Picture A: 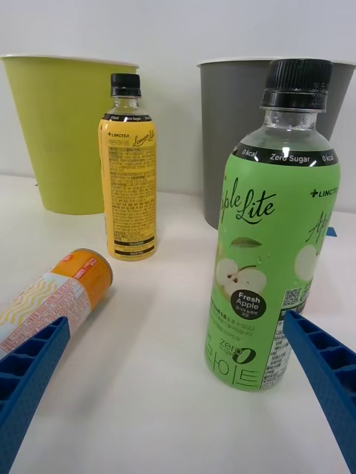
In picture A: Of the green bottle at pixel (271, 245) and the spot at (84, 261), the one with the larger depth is the spot at (84, 261).
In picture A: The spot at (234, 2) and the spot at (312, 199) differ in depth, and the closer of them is the spot at (312, 199).
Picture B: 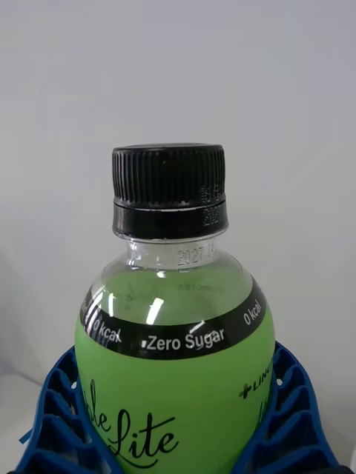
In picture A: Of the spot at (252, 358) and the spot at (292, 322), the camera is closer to the spot at (292, 322).
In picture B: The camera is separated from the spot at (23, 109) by 17.1 inches.
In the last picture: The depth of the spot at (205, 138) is 12.0 inches.
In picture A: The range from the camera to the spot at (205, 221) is 19.2 inches.
